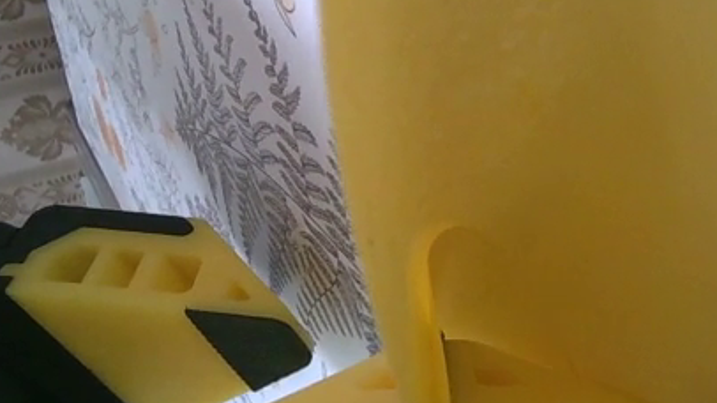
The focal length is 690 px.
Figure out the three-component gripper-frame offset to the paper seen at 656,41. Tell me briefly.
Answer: About 2.0 cm right, 5.0 cm up and 0.8 cm back.
